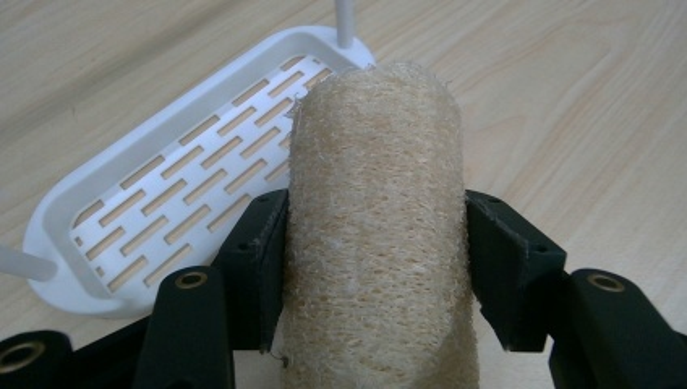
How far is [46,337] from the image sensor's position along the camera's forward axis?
5.5 cm

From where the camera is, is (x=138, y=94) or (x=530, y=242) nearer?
(x=530, y=242)

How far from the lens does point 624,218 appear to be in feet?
0.487

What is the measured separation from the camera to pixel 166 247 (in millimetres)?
146

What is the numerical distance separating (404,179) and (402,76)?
2.3 centimetres

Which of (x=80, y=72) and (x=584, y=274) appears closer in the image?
(x=584, y=274)

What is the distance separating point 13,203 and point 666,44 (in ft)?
1.100

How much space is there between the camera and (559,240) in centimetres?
14.5

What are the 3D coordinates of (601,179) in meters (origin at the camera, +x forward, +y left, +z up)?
(0.156, -0.115, 0.007)

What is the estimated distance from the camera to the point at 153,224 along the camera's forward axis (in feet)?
0.491

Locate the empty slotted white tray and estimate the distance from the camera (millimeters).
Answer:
[122,219], 151 millimeters

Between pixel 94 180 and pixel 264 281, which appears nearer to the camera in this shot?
pixel 264 281

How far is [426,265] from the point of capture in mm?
65

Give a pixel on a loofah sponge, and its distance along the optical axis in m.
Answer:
[373,219], 0.066 m

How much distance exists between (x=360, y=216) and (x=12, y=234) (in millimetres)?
170

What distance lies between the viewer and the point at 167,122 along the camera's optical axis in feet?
0.514

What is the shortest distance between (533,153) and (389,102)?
0.392ft

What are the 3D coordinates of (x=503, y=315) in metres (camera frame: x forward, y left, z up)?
(0.072, -0.033, -0.025)

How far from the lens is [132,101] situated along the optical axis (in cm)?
18.0
